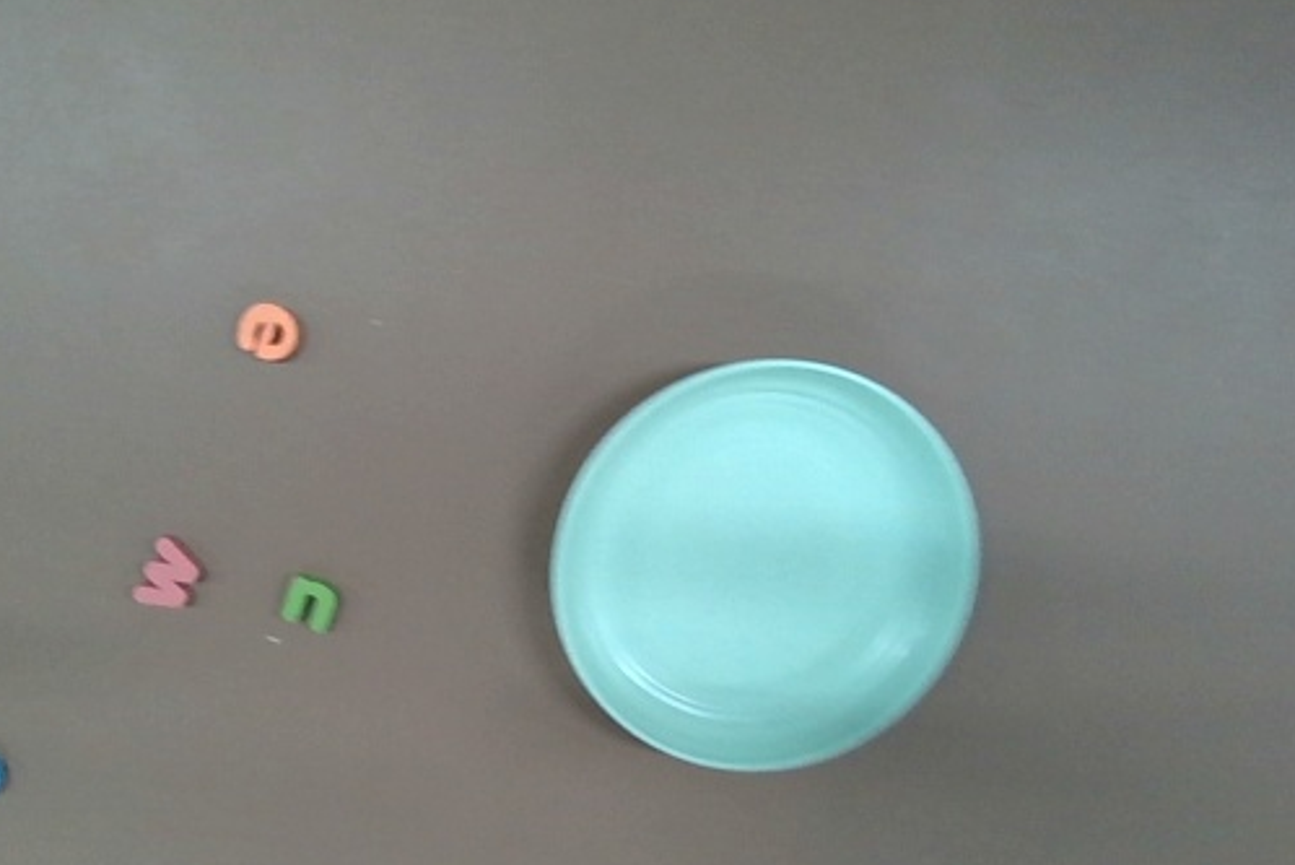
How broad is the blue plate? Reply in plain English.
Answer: The blue plate measures 7.8 inches across.
